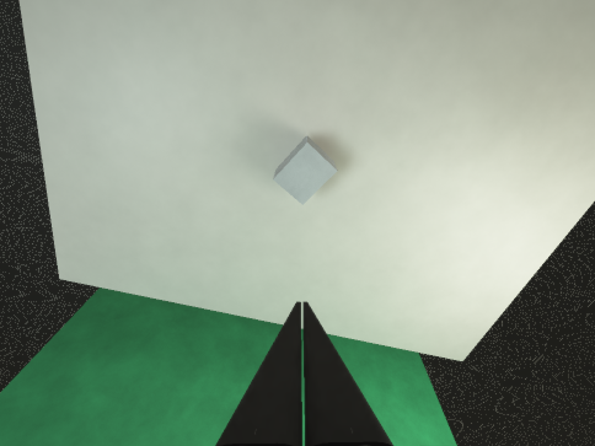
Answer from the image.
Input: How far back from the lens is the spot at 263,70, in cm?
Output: 40.9 cm
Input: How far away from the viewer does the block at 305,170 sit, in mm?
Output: 421 mm
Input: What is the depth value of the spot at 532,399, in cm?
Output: 198.2 cm
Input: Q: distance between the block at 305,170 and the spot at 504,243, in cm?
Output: 40.9 cm
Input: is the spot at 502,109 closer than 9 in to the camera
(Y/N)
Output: N
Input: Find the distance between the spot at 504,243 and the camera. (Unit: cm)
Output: 53.3 cm
